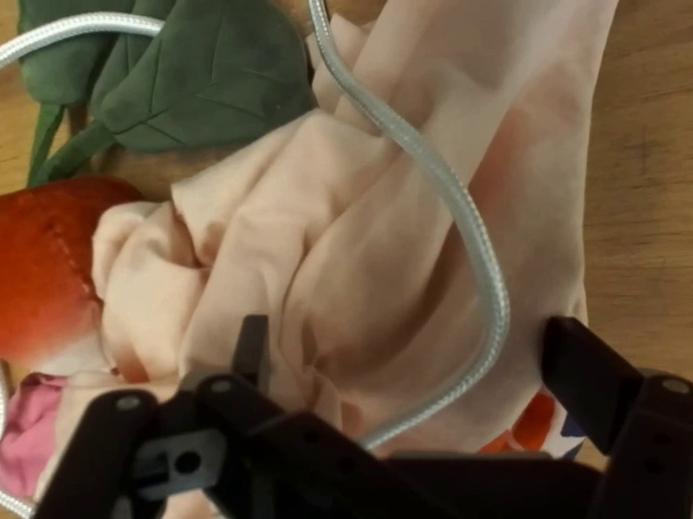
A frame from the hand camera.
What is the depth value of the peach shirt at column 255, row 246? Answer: 166mm
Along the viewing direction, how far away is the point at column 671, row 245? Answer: 223mm
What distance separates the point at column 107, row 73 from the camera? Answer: 203mm
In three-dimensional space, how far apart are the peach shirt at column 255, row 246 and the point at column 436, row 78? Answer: 81mm
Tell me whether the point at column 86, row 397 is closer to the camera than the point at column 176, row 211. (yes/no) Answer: yes
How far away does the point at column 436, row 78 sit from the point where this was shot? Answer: 177mm
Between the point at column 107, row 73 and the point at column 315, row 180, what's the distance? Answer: 101mm
